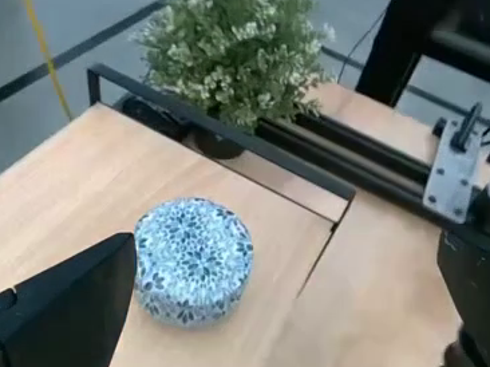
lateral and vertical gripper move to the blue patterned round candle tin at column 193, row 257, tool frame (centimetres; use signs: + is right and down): -3.5, 5.5
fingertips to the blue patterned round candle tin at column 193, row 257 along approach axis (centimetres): 8.4
